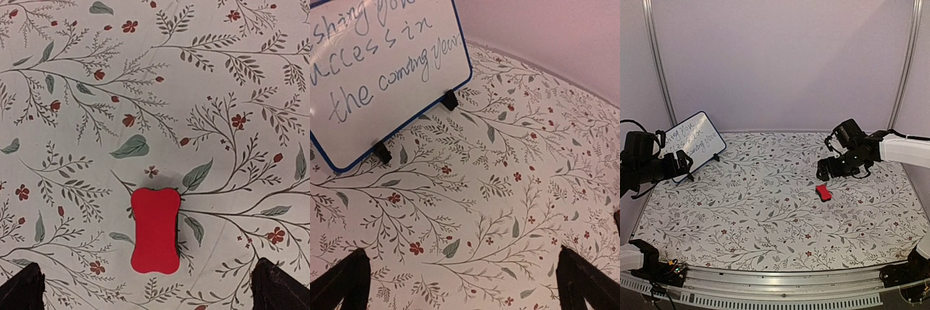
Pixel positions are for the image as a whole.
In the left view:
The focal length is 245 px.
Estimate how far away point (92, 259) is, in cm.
20.6
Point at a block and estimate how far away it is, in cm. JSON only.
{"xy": [156, 229], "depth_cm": 18.1}
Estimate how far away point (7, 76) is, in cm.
24.4
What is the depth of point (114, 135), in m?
0.216
